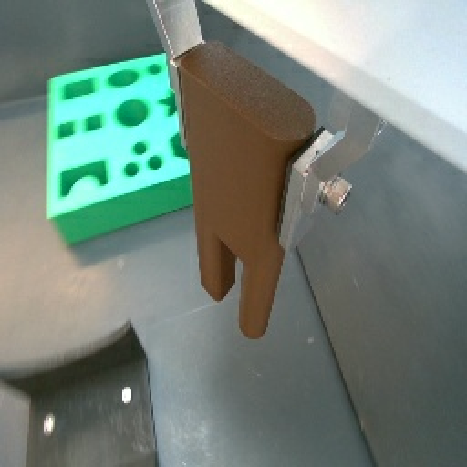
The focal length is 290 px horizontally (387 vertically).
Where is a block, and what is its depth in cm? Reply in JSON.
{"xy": [115, 155], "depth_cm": 38.7}
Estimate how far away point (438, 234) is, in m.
0.268
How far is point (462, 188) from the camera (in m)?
0.260
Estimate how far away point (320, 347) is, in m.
0.331
